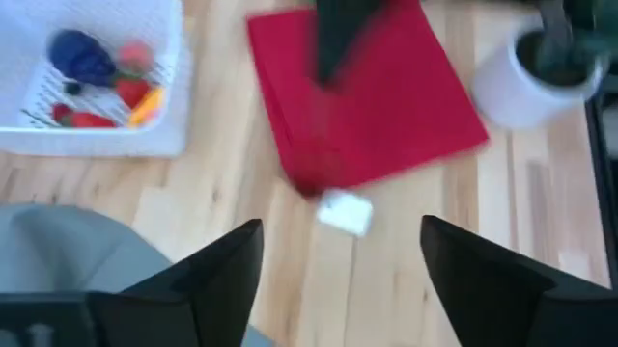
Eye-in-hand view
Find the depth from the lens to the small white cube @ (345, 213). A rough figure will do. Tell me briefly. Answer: 32 cm or so.
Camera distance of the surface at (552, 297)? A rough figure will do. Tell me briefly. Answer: Depth: 6 cm.
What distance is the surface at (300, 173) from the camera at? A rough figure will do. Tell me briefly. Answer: I'd say 32 cm.
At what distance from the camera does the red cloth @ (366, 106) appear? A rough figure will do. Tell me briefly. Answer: Its depth is about 35 cm.
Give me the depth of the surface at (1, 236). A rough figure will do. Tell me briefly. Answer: Around 26 cm.
